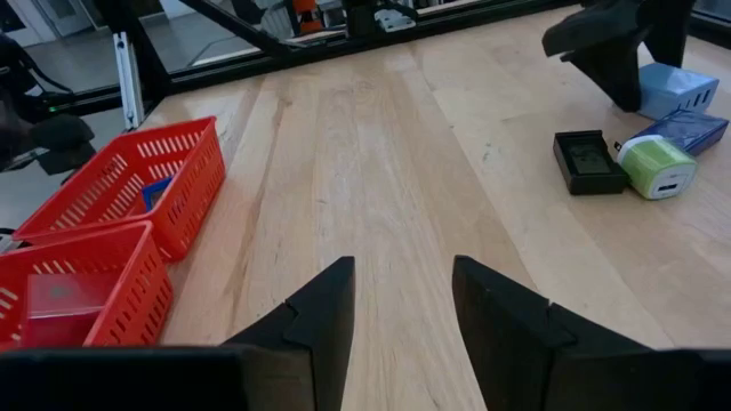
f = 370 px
Input: I'd like the distance from the camera to pixel (498, 217). Answer in a sentence.
Output: It's about 26.3 cm away.
Input: distance camera pixel (610, 308)
Tell me briefly.
Output: Roughly 19.5 cm from the viewpoint.
Input: 40 cm: is pixel (181, 204) farther than that from the camera?
Output: nope
Input: Compute the depth of pixel (423, 375) in camera coordinates. Tell me briefly.
Output: Around 18.8 cm.
Input: Can you tell how far pixel (666, 118) is from the camera? Tell me briefly.
Output: Roughly 28.6 cm from the viewpoint.
Input: depth of pixel (323, 214)
Tell me briefly.
Output: Roughly 30.4 cm from the viewpoint.
Input: Pixel (323, 214) is how far from pixel (666, 118)? Tell me briefly.
Output: About 28.0 cm apart.
